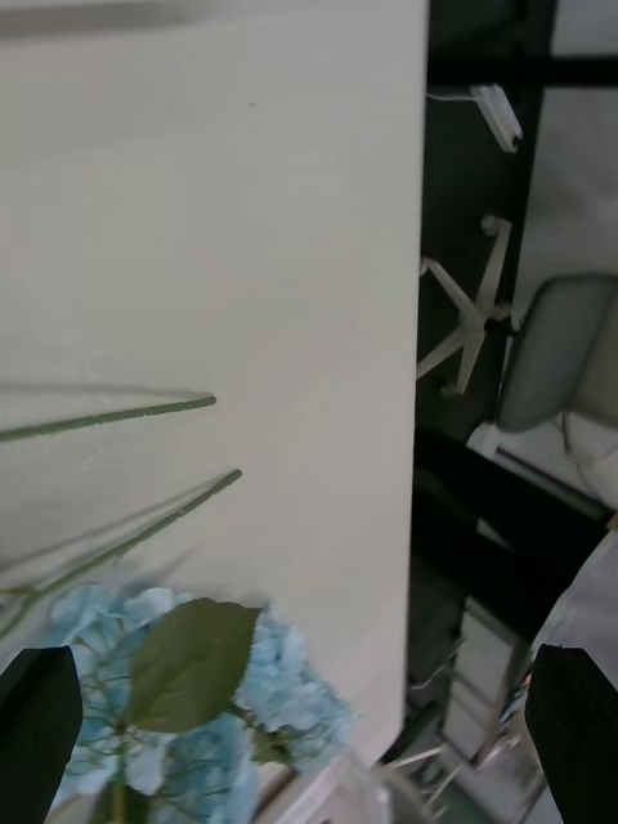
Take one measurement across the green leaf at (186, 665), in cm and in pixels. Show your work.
Actual size ≈ 8.0 cm
Edges: (136, 654), (240, 678)
Apparent size = √((240 − 136)² + (678 − 654)²) = 107 px
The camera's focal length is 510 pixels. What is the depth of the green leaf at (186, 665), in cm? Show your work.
Distance = focal length × actual size / apparent size = 510 × 8.0 / 107 = 38.1 cm
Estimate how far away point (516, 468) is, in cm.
254.2
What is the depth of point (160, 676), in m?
0.360
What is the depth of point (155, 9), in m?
0.236
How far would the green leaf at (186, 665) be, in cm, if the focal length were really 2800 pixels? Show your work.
Distance = focal length × actual size / apparent size = 2800 × 8.0 / 107 = 209.3 cm
